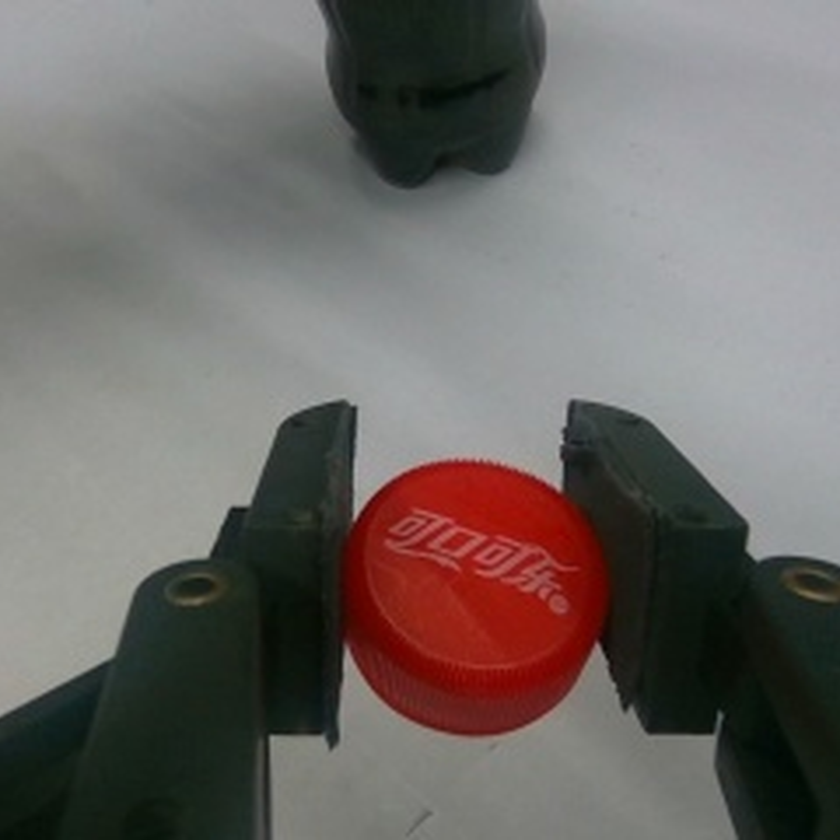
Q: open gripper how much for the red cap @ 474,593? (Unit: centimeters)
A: 2.8 cm
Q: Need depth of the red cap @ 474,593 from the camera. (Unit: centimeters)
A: 7.9 cm
